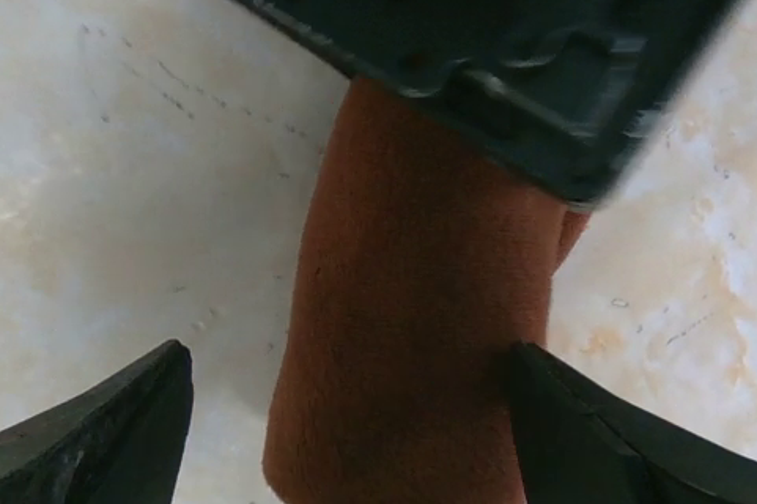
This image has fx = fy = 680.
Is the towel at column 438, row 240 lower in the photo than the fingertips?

no

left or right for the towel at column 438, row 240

right

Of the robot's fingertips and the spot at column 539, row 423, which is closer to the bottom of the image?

the spot at column 539, row 423

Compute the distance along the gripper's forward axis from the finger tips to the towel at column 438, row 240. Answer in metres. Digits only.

0.016

